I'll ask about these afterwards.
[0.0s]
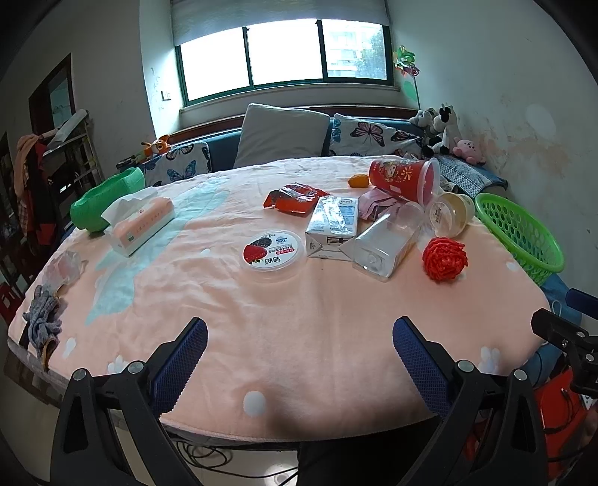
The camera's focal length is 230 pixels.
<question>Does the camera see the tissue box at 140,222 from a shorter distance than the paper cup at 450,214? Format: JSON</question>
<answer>{"result": false}</answer>
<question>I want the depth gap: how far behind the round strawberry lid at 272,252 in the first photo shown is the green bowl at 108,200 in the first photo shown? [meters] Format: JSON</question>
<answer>{"result_m": 0.115}</answer>
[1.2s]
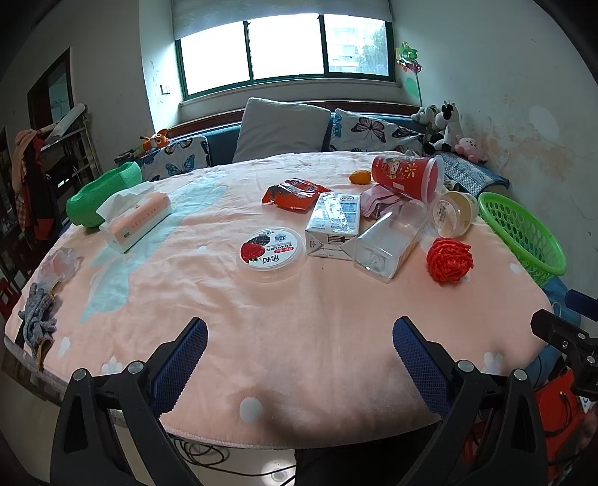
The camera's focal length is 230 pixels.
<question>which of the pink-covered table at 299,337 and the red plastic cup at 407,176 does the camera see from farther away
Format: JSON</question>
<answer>{"result": "red plastic cup"}</answer>
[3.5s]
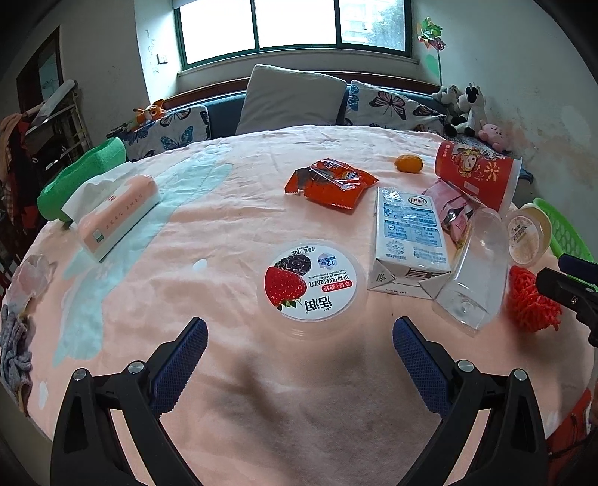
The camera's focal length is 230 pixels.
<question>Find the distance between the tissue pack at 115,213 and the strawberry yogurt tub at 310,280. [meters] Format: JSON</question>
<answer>{"result_m": 0.296}</answer>
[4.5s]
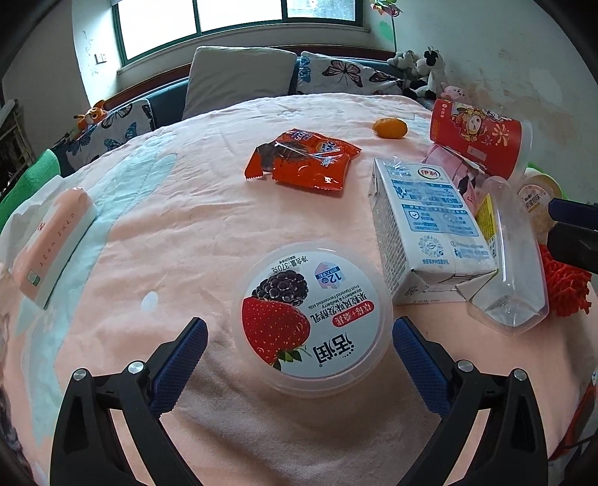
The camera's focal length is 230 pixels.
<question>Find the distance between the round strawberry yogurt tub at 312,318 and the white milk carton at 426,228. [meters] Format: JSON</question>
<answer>{"result_m": 0.080}</answer>
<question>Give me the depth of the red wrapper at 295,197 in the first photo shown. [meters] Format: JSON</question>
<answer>{"result_m": 0.411}</answer>
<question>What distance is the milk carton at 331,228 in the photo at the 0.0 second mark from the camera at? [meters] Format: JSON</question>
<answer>{"result_m": 0.285}</answer>
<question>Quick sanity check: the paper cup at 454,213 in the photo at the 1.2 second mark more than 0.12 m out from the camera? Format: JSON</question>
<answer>{"result": true}</answer>
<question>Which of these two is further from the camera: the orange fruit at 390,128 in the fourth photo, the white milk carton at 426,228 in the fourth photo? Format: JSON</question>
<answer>{"result": "orange fruit"}</answer>
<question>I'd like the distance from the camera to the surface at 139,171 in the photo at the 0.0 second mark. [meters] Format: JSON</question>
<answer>{"result_m": 0.510}</answer>
